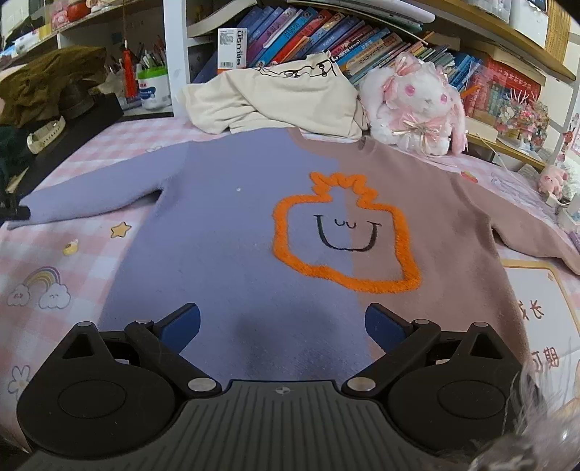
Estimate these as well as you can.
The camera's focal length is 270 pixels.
farther from viewpoint the point at column 264, row 296 vs the point at column 348, row 188: the point at column 348, row 188
camera range to the point at column 421, row 110: 37.1 centimeters
Euclidean the point at column 318, row 215–the point at column 353, row 207: 4.6 centimeters
the point at column 110, row 95 to the point at column 284, row 159 dist: 50.0 centimeters
the point at column 284, row 159 depth from viewpoint: 34.9 centimeters
